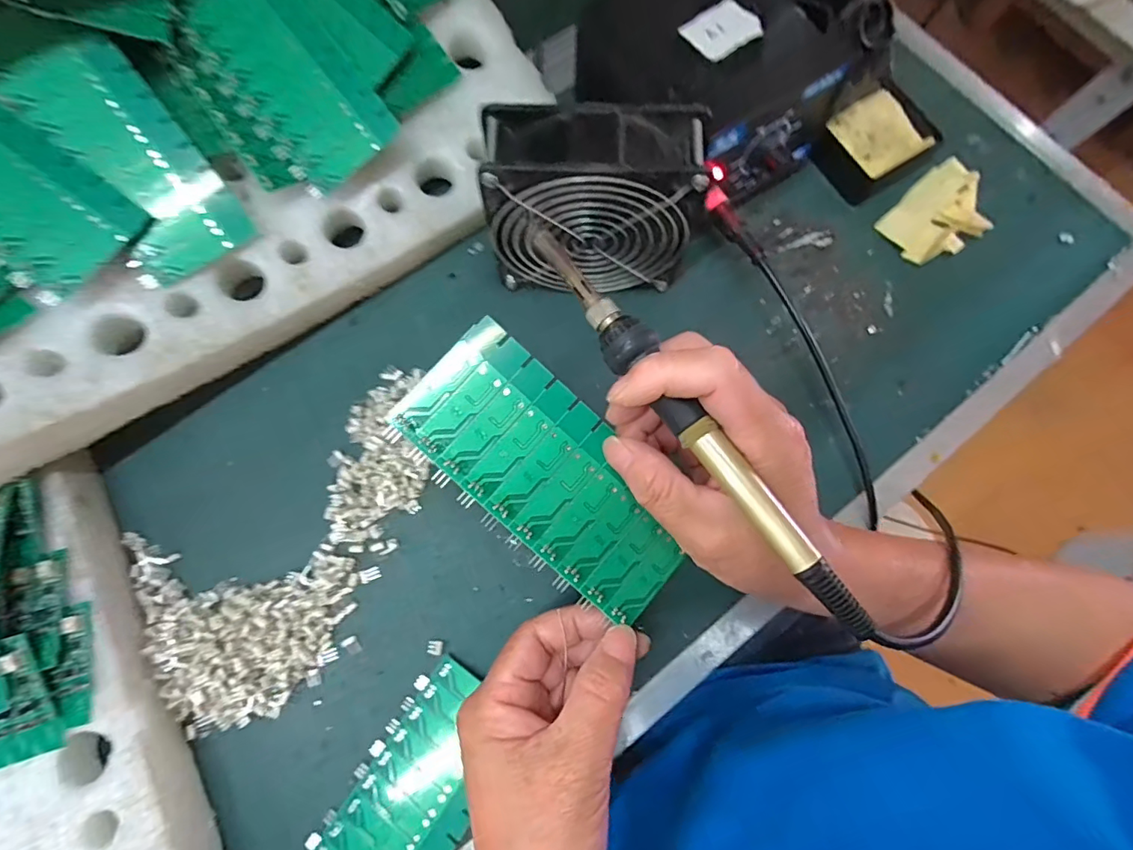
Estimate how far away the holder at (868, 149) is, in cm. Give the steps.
Opposite edges: (827, 180), (920, 109)
True size: about 8.6 cm
Apparent size = sqrt((920 - 827)^2 + (180 - 109)^2) = 117 px
Focal length: about 510 px
Depth = focal length * true size / apparent size = 510 * 8.6 / 117 = 37.5 cm
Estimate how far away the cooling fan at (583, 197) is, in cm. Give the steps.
Opposite edges: (479, 185), (706, 185)
True size: about 13.7 cm
Apparent size = 706 - 479 = 227 px
Depth = focal length * true size / apparent size = 510 * 13.7 / 227 = 30.8 cm
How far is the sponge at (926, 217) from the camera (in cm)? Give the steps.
Opposite edges: (894, 245), (980, 173)
True size: about 8.0 cm
Apparent size = sqrt((980 - 894)^2 + (245 - 173)^2) = 112 px
Depth = focal length * true size / apparent size = 510 * 8.0 / 112 = 36.4 cm
